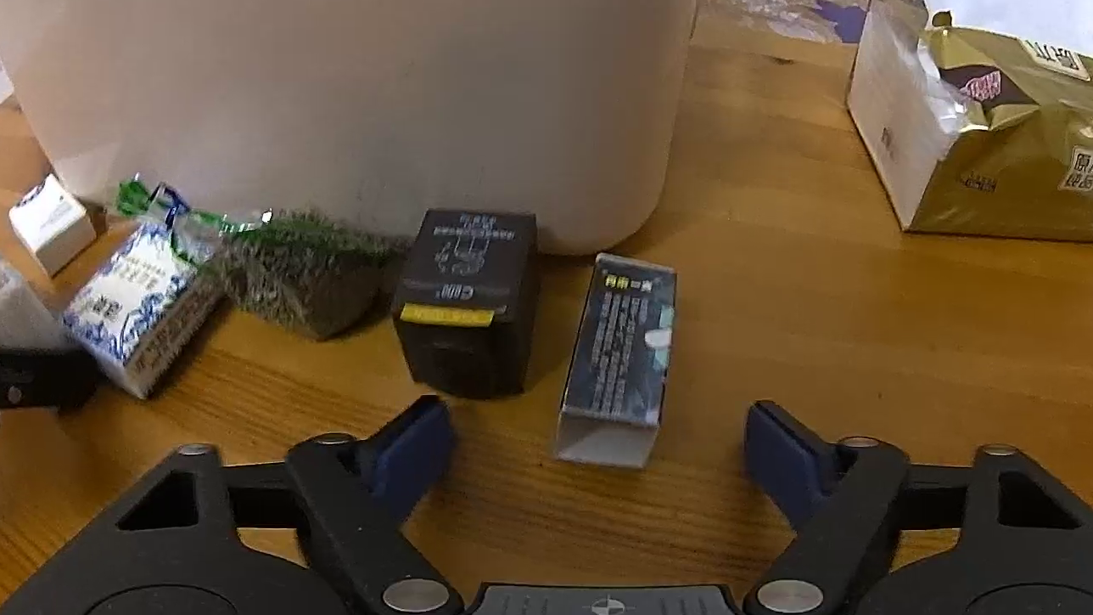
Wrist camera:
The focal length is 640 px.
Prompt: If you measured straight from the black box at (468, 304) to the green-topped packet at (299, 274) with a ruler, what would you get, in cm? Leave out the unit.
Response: 5.0

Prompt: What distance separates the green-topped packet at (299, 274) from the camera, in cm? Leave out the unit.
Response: 15.9

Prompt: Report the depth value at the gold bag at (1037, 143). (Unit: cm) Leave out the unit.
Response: 18.9

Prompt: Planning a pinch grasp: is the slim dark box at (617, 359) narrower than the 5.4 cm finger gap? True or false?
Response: True.

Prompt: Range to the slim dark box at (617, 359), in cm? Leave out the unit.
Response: 15.4

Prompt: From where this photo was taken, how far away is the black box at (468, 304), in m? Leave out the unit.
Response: 0.153

